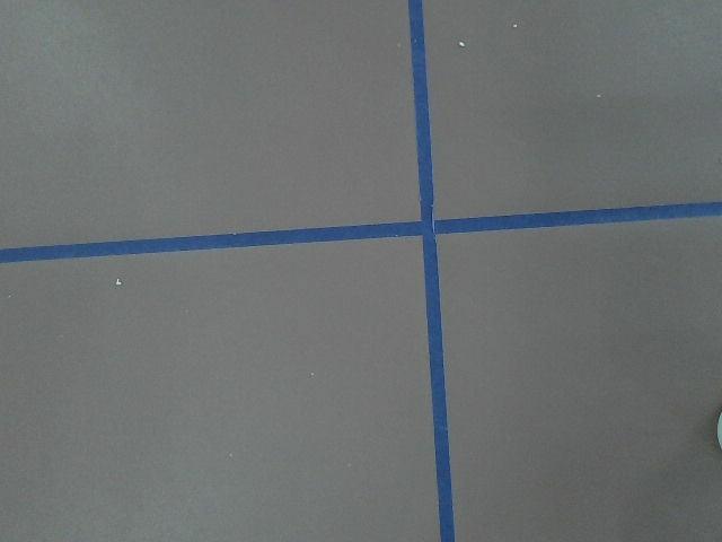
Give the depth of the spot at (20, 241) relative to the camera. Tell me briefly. The spot at (20, 241) lies at roughly 0.38 meters from the camera.
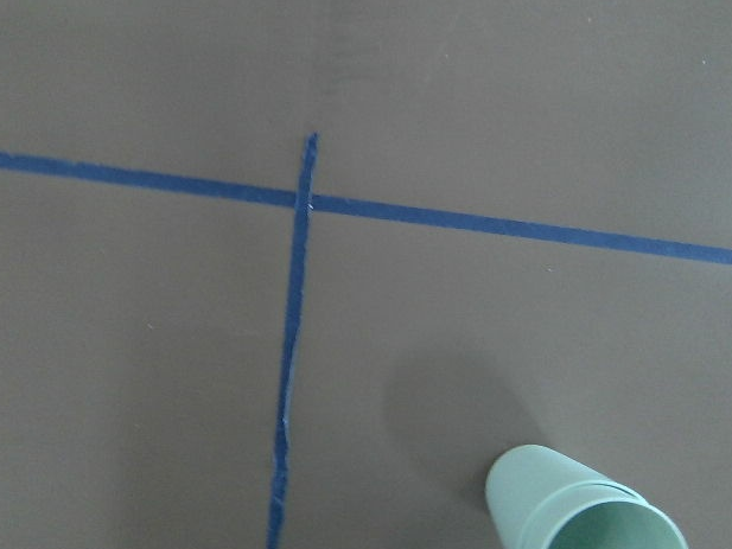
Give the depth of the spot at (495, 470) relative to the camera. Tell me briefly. The spot at (495, 470) lies at roughly 0.34 meters from the camera.
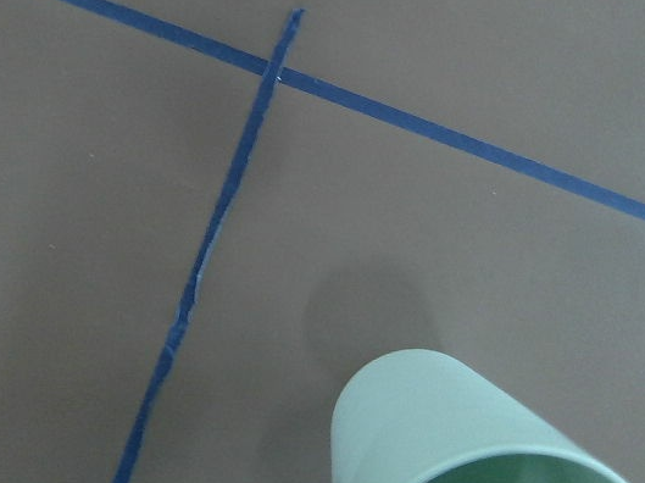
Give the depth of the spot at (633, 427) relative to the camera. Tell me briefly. The spot at (633, 427) lies at roughly 0.39 meters from the camera.
